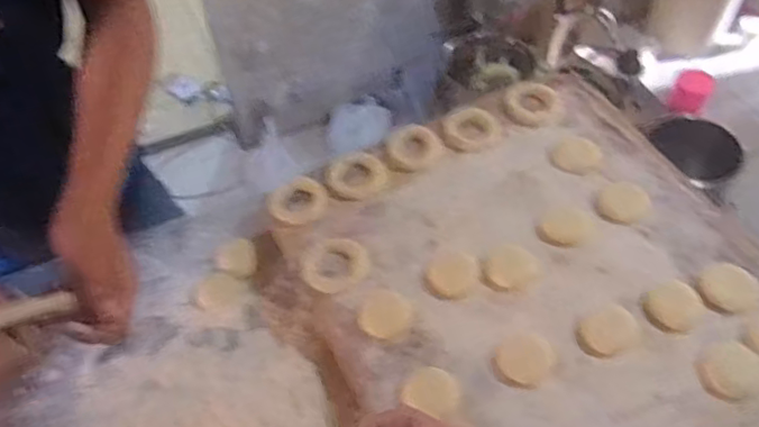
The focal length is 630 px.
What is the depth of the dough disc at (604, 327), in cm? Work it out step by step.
Endpoints: (579, 345), (636, 319)
Real size ~ 5.8 cm
Apparent size = sqrt((636 - 579)**2 + (345 - 319)**2) = 63 px
Depth = focal length * real size / apparent size = 630 * 5.8 / 63 = 58.0 cm
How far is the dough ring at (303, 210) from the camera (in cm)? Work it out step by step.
Endpoints: (266, 200), (328, 200)
Real size ~ 7.0 cm
Apparent size = 328 - 266 = 62 px
Depth = focal length * real size / apparent size = 630 * 7.0 / 62 = 71.1 cm
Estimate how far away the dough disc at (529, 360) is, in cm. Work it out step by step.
Endpoints: (494, 360), (556, 360)
Real size ~ 5.7 cm
Apparent size = 556 - 494 = 62 px
Depth = focal length * real size / apparent size = 630 * 5.7 / 62 = 57.9 cm
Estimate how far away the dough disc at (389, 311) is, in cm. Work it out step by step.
Endpoints: (357, 314), (414, 314)
Real size ~ 5.6 cm
Apparent size = 414 - 357 = 57 px
Depth = focal length * real size / apparent size = 630 * 5.6 / 57 = 61.9 cm
